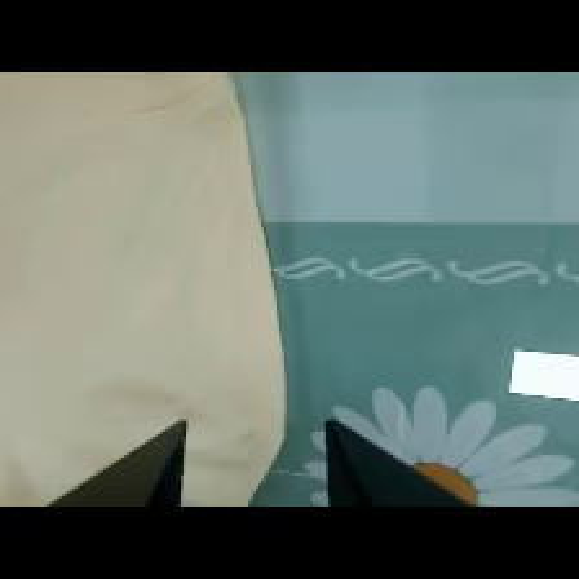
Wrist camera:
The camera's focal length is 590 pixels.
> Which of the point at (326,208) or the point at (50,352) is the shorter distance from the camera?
point at (326,208)
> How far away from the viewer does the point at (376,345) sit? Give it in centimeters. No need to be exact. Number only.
26
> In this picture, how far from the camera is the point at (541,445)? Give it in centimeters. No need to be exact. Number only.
26
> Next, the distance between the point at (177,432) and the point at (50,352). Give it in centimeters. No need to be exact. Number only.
16
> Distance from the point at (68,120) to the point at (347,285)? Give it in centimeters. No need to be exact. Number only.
13
